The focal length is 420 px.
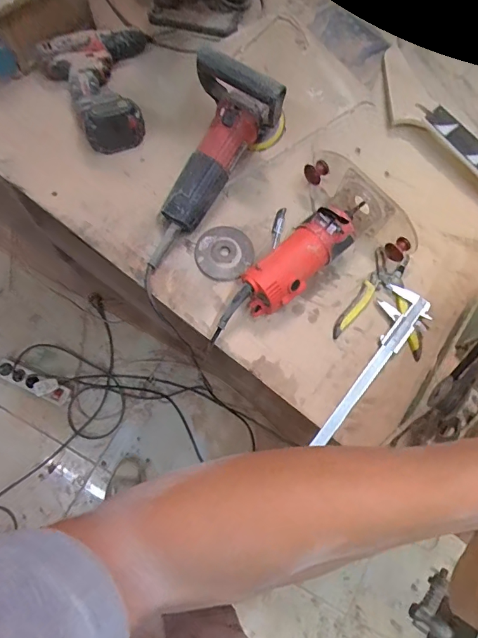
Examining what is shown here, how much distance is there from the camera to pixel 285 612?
1.13 metres

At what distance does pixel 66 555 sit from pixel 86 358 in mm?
1109

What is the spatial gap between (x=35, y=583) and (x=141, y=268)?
476mm

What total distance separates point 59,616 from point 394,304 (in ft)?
1.83

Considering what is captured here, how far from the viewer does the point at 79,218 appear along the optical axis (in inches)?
24.73

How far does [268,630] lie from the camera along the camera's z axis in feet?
3.65

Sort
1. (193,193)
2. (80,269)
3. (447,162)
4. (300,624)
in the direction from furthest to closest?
(80,269) → (300,624) → (447,162) → (193,193)

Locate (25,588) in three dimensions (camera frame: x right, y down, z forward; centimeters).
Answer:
(-9.3, 11.8, 18.5)

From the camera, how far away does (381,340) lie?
0.61m

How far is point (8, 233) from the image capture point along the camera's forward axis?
1.34 meters

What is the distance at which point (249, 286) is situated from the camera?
22.04 inches

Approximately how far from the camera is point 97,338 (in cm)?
126.8

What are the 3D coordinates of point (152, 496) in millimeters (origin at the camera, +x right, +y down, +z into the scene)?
(-48, 99, 235)

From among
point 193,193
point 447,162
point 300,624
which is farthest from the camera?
point 300,624

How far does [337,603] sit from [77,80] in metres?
1.34

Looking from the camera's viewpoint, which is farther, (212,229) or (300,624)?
(300,624)

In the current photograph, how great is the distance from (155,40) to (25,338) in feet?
2.99

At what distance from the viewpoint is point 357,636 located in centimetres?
113.0

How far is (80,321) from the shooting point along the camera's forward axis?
1.29 metres

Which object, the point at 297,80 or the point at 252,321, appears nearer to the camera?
the point at 252,321

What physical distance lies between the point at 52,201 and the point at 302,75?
47.1 cm

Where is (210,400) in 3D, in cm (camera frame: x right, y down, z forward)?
(-8.6, 24.4, 126.5)

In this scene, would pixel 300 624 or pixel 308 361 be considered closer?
pixel 308 361
